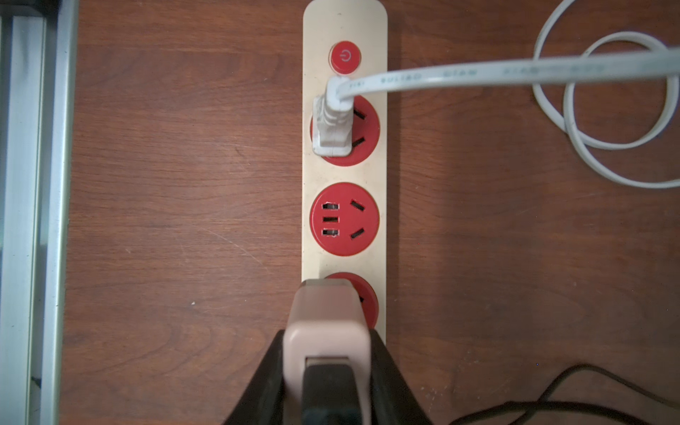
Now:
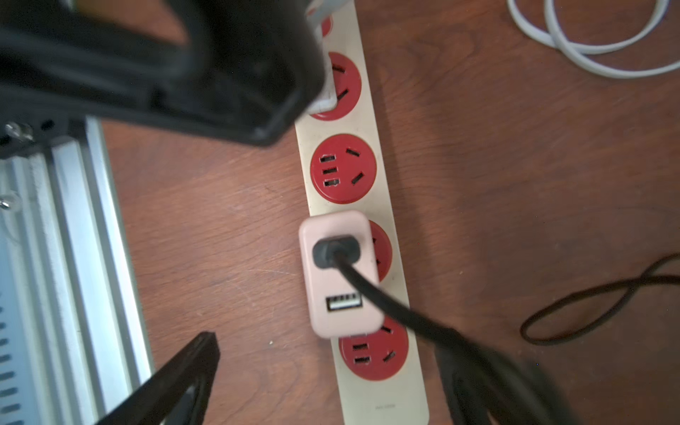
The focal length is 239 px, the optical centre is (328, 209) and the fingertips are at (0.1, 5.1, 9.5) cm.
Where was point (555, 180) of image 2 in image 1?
[509, 246]
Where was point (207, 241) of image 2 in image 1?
[158, 180]
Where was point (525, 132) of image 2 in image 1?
[499, 192]
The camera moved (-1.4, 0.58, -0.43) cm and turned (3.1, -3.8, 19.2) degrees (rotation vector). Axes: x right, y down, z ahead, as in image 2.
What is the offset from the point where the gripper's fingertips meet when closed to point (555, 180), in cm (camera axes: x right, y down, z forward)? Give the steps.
Match in image 1: (509, 246)
Lens distortion: small, but non-square pixels can throw off triangulation
Depth ≈ 15.0 cm
Right of the camera = (x − centre x) × depth ÷ focal length = (555 − 328) × 15.0 ÷ 239 = 14.2 cm
Down from the camera = (y − centre y) × depth ÷ focal length = (180 − 209) × 15.0 ÷ 239 = -1.8 cm
Offset = (right, down, depth) − fingertips = (14.2, -1.8, 15.0) − (0.1, 5.1, 9.5) = (14.1, -6.9, 5.5) cm
Between the fingers? no
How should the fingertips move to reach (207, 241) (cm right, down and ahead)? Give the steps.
Match in image 1: (158, 180)
Lens distortion: small
With the camera's turn undone = (158, 180) rotated by (-3.1, 3.8, -19.2) degrees = (182, 246)
Shift in x = 182 − 207 = -25 px
Pixels from centre = 182 − 328 = -146 px
Depth = (focal length × move right − pixels from centre × move ahead) ÷ shift = (239 × (-1.4) − (-146) × (-0.43)) ÷ (-25) = (-334.6 − 62.78) ÷ (-25) = -397.38 ÷ (-25) = 15.9 cm
Right of the camera = (x − centre x) × depth ÷ focal length = (207 − 328) × 15.9 ÷ 239 = -8.0 cm
Down from the camera = (y − centre y) × depth ÷ focal length = (241 − 209) × 15.9 ÷ 239 = 2.1 cm
Offset = (right, down, depth) − fingertips = (-8.0, 2.1, 15.9) − (0.1, 5.1, 9.5) = (-8.1, -3.0, 6.4) cm
Between the fingers? no
